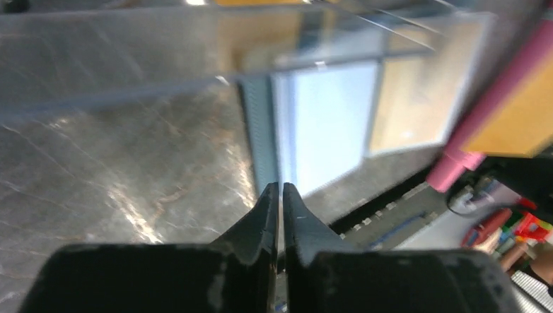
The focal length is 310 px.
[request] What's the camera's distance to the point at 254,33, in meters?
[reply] 0.131
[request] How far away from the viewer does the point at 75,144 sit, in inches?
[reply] 4.7
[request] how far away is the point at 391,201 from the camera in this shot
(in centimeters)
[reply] 31.5
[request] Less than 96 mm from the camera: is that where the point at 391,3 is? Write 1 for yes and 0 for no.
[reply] 0
